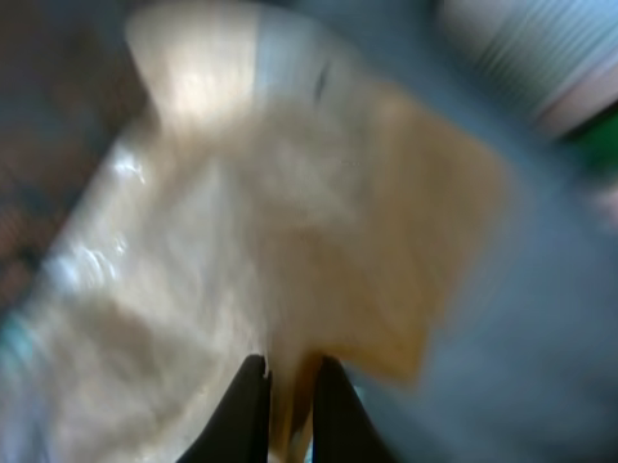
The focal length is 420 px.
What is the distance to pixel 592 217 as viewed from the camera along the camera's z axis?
0.17m

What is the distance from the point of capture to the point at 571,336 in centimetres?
17.4

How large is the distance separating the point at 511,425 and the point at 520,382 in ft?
0.06

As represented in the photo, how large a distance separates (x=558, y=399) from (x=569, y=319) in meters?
0.03

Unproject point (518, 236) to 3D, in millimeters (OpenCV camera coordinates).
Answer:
(85, 2, 175)

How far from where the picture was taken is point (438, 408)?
0.612ft

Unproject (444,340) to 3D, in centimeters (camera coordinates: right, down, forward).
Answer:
(5.8, 4.7, 18.3)

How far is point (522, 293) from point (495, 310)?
12mm

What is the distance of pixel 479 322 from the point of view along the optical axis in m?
0.18

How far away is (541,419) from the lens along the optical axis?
18.0 cm

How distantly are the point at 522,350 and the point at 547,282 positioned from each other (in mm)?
30

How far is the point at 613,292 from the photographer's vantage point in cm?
16.9

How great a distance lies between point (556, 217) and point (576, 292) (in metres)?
0.03

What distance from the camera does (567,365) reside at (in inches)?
6.91

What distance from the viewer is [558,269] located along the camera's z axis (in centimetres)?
17.2

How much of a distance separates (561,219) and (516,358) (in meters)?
0.06

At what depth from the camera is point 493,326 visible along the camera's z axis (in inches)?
7.05

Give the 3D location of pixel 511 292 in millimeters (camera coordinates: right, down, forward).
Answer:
(83, 25, 177)
